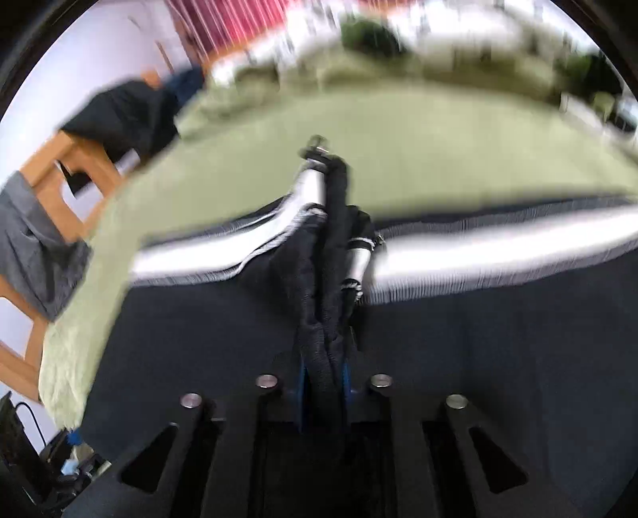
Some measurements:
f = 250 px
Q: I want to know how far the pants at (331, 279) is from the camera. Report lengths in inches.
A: 4.6 in
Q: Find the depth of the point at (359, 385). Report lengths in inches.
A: 3.1 in
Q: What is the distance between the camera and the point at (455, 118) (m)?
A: 0.290 m
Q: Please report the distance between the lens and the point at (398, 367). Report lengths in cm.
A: 11.9 cm
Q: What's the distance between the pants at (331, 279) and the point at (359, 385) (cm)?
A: 5.4 cm
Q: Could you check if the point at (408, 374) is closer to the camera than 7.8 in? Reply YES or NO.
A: YES
